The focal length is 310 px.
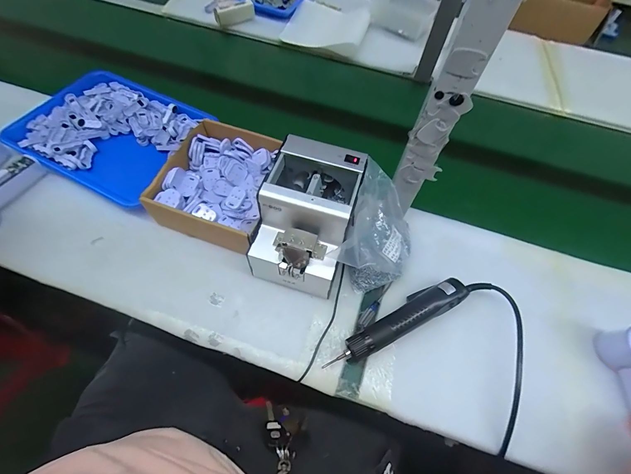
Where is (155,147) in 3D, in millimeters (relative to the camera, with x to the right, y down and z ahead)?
(-310, -172, 601)

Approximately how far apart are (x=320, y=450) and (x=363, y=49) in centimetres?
92.9

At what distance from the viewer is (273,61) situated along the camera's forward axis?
97.6 centimetres

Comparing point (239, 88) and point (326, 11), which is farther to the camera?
point (326, 11)

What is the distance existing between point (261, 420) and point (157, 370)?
7.41 inches

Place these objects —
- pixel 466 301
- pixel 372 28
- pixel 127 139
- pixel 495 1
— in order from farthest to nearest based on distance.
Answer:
pixel 372 28 → pixel 127 139 → pixel 466 301 → pixel 495 1

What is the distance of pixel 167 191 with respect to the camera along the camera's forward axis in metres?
0.50

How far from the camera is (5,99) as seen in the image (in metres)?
0.73

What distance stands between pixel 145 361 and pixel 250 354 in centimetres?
21.4

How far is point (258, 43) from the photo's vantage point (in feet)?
2.91

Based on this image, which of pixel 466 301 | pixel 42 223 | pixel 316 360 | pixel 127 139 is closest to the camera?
pixel 316 360

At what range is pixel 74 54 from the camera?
0.83 meters

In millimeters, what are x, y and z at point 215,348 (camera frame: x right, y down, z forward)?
(-139, 155, 431)

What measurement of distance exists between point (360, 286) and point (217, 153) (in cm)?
34.1

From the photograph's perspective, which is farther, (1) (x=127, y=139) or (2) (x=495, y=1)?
(1) (x=127, y=139)

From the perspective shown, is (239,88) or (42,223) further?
(239,88)

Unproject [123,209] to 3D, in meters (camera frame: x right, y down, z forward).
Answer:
(-0.321, -0.046, 0.519)

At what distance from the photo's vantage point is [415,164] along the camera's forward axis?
1.452ft

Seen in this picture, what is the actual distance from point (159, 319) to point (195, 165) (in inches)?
10.59

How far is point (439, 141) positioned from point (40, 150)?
0.68 meters

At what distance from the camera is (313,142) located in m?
0.45

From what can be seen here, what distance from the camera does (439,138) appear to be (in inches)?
15.43

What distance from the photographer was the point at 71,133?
1.920 feet
